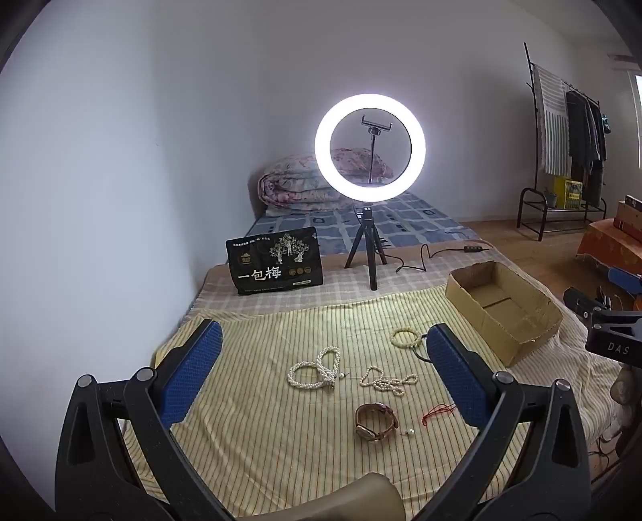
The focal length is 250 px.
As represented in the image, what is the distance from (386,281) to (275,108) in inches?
59.78

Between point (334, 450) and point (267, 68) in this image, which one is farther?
point (267, 68)

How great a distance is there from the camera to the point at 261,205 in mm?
1491

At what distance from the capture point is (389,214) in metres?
1.221

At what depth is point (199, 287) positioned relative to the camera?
0.664m

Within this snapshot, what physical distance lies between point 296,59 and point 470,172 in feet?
5.425

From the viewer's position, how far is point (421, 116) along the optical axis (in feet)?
5.140

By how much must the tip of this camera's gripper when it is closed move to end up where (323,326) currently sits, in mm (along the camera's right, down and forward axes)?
(4, 117, 364)

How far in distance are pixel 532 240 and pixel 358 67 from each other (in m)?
1.875

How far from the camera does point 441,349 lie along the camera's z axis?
9.2cm

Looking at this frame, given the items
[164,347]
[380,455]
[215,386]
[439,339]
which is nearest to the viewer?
[439,339]

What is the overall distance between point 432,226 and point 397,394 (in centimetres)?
85.8

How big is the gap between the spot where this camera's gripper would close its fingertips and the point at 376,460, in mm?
266

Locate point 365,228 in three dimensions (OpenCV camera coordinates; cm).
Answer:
(11.2, -6.3, 62.2)

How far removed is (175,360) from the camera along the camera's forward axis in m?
0.075

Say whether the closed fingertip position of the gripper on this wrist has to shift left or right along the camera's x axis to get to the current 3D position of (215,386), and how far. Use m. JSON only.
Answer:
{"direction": "left", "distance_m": 0.186}

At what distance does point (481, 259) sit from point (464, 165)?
1.462 meters

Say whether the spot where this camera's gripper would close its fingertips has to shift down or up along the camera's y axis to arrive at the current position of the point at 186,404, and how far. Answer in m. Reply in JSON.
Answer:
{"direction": "down", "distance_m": 0.022}

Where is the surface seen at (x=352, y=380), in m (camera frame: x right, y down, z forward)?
(0.050, 0.209, 0.366)

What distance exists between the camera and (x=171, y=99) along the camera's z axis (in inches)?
19.35

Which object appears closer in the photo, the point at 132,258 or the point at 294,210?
the point at 132,258

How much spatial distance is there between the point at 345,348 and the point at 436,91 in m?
1.951

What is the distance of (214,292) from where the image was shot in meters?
0.646

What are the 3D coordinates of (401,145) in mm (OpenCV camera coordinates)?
(603, -809, 1674)

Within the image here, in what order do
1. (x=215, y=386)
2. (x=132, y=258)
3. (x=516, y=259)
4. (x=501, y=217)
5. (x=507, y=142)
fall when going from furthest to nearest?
(x=501, y=217)
(x=507, y=142)
(x=516, y=259)
(x=132, y=258)
(x=215, y=386)

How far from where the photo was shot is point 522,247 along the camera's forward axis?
1362mm
